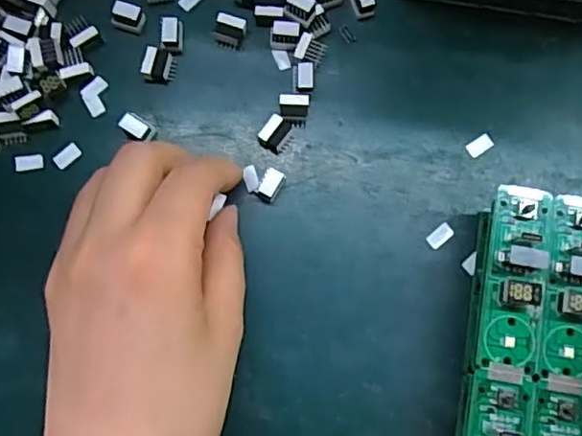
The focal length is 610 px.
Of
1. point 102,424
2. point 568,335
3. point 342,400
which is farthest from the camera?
point 342,400

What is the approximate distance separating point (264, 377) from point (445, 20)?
0.176 meters

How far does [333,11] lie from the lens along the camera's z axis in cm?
27.1

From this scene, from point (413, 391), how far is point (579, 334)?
6.7cm

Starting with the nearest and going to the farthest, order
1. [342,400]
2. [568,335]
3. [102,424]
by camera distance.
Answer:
1. [102,424]
2. [568,335]
3. [342,400]

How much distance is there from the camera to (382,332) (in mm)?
253

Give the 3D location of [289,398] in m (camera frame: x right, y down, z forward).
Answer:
(-0.001, 0.072, 0.247)

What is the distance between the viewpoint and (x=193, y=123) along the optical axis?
0.871 feet

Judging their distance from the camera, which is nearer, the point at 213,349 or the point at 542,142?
the point at 213,349

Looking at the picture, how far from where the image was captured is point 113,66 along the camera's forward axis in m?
0.270

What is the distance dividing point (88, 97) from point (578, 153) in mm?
216

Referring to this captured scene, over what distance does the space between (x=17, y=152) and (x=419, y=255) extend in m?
0.177

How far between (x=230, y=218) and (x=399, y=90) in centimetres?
9.5

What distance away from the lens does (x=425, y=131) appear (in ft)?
0.876

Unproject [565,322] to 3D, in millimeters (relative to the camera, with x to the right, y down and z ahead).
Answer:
(101, 38, 225)

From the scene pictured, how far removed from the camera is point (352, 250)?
25.7 cm

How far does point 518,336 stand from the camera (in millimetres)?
224

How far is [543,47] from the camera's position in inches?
10.67

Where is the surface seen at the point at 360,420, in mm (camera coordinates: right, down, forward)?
(28, 80, 246)

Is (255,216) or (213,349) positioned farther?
(255,216)

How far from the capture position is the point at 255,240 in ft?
0.842

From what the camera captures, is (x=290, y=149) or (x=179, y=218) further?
(x=290, y=149)

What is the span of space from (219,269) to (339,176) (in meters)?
0.070
